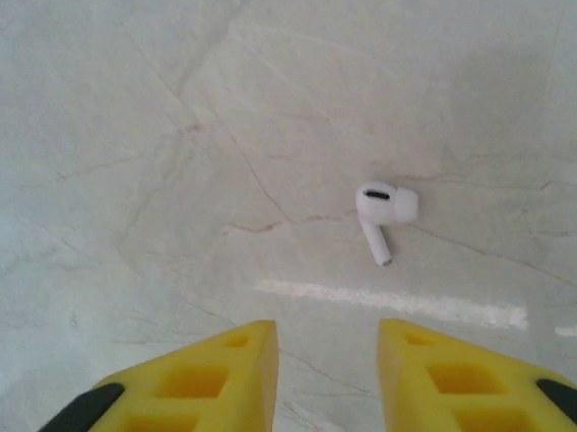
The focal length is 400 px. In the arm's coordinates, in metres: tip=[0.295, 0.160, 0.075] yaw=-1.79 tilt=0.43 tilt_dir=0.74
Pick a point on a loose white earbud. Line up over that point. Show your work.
Loose white earbud: at (384, 211)
Where the gripper would land: (386, 247)
Gap right in the picture ≈ 0.000 m
Gap up in the picture ≈ 0.016 m
Picture right, in the arm's axes = (cos(yaw), sin(yaw)) = (cos(-1.79), sin(-1.79)) = (-0.217, -0.976)
Picture up, in the arm's axes = (-sin(yaw), cos(yaw)) = (0.976, -0.217)
Move = gap right × picture right + gap up × picture up = 0.000 × (-0.217, -0.976) + 0.016 × (0.976, -0.217) = (0.016, -0.003) m
Target = tip + move = (0.295, 0.160) + (0.016, -0.003) = (0.311, 0.157) m
Distance to move = √(0.016² + (-0.003)²) = 0.016 m
Already lined up (within 0.02 m)? 0.016 < 0.02, so yes
